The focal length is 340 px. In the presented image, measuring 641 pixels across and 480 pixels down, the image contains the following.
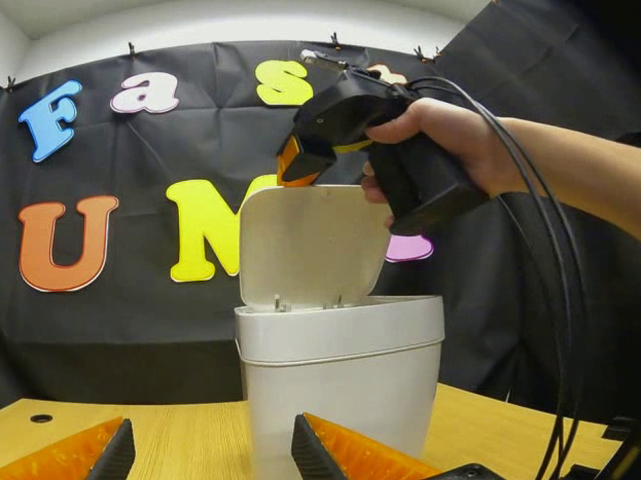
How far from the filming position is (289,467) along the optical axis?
0.700 feet

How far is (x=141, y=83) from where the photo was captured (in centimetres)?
82.9

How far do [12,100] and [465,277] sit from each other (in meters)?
1.585

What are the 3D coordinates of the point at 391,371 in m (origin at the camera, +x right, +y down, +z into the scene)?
(0.065, 0.118, 0.249)

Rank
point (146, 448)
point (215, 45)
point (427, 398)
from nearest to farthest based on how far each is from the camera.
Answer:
point (427, 398), point (146, 448), point (215, 45)

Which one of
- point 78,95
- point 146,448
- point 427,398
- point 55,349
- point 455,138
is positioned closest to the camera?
point 455,138

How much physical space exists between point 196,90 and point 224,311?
0.758 meters

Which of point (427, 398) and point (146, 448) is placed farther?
point (146, 448)

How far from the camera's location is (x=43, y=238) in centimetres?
62.3

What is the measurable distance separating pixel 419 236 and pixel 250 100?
0.646m

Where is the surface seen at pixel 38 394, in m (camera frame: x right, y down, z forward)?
(-0.676, 0.432, 0.501)

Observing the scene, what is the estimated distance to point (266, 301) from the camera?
421mm

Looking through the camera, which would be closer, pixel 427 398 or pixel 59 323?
pixel 427 398

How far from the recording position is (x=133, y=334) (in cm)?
63.5

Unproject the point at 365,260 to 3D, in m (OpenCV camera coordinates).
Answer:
(0.061, 0.029, 0.436)

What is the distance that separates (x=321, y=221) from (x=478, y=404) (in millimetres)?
537

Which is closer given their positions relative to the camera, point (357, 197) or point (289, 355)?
point (289, 355)

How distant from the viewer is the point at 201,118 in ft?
2.792

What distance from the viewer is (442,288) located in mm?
848

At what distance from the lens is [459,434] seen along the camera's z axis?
0.429m

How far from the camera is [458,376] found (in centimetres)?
82.6

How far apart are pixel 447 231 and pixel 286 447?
2.605 feet

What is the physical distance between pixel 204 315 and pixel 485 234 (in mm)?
802
